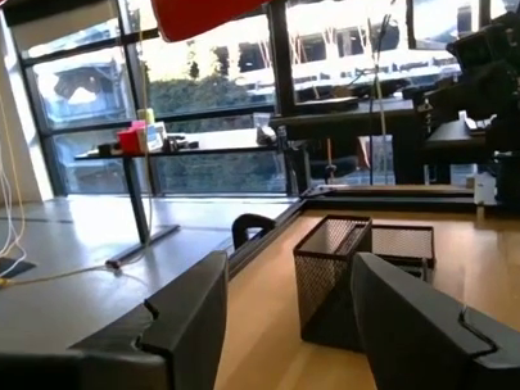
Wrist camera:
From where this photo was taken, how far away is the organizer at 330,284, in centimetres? 39.9 centimetres.
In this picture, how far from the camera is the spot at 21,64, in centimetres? 448.0 centimetres.
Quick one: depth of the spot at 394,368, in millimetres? 82 millimetres.
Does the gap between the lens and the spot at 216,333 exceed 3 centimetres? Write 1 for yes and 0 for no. 1
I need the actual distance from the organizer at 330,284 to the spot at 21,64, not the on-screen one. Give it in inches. 201.2 inches.
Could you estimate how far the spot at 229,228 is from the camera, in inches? 128.5 inches.
